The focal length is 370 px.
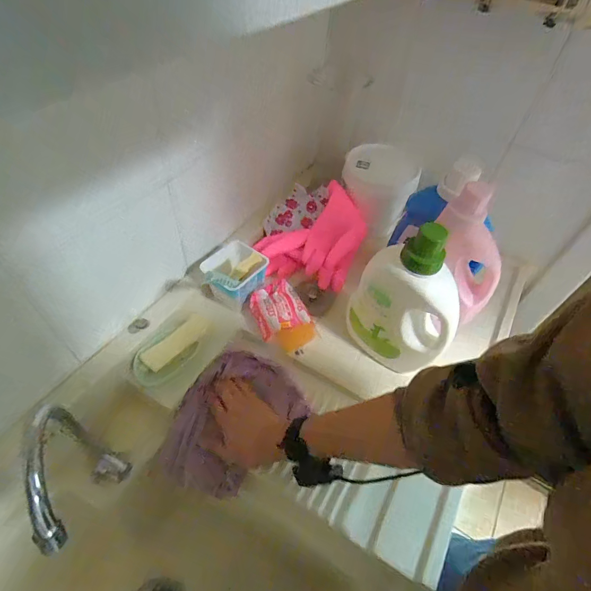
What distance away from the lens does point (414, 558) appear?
0.484 meters

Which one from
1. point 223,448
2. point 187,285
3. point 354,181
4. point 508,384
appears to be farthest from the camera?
point 354,181

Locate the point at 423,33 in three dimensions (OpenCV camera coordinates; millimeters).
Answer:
(222, -455, 637)

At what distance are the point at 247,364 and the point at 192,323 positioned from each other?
0.127m

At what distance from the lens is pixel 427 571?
0.474 m

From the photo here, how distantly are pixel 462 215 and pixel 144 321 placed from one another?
55.3cm

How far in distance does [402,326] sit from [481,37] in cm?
50.7

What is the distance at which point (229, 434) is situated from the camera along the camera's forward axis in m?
0.575

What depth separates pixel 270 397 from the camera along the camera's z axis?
620 millimetres

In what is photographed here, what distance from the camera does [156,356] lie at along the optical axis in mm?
620

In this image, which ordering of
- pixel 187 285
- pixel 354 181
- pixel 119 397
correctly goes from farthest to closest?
1. pixel 354 181
2. pixel 187 285
3. pixel 119 397

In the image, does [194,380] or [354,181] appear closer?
[194,380]

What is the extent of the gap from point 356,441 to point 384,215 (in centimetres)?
51.2

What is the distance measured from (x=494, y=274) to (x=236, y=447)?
0.491 metres

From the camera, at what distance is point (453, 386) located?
344mm

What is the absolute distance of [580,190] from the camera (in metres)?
0.742

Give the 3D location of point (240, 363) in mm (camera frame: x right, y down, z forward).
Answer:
(-99, 122, 655)

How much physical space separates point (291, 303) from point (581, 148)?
0.626 metres

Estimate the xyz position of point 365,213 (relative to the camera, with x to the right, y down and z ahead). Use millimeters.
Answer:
(153, -180, 801)

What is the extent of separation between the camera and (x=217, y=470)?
55.9 cm

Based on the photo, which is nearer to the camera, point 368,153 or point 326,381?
point 326,381

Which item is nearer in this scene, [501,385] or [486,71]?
[501,385]

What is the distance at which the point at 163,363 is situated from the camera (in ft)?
2.025
